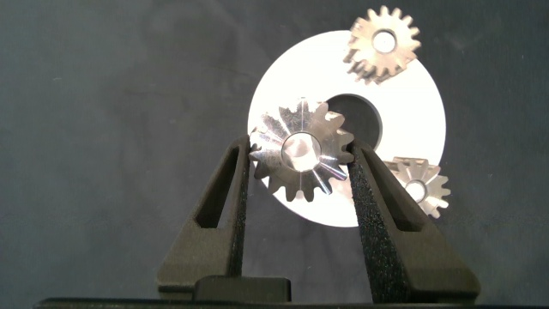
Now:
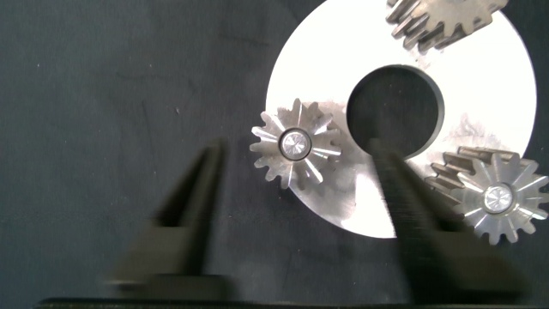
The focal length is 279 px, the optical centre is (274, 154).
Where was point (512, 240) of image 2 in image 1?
hidden
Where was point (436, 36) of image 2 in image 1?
[372, 75]
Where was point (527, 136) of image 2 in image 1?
[441, 151]
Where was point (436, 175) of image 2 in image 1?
hidden
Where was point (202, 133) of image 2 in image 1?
[191, 140]
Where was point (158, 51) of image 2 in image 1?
[159, 73]
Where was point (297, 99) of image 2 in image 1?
[266, 115]
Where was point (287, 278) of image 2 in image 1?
[256, 264]
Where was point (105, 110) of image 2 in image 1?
[111, 118]
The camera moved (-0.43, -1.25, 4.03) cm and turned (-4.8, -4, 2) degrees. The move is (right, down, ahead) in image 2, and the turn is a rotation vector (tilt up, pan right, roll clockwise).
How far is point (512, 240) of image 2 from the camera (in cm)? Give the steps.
In image 1: hidden, so can't triangulate
Depth ~ 12.4 cm
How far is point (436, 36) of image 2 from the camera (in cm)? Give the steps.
In image 1: (372, 75)
Lens distortion: small
Corrected for the turn = (372, 75) rotated by (4.8, 4, -2) degrees = (394, 42)
Disparity in x = 394 - 436 = -42 px
Pixels from centre = 394 - 274 = 120 px
Depth = (focal length * move right - pixels from centre * move ahead) / disparity = (279 * (-0.43) - 120 * 4.03) / (-42) = (-119.97 - 483.6) / (-42) = -603.57 / (-42) = 14.4 cm
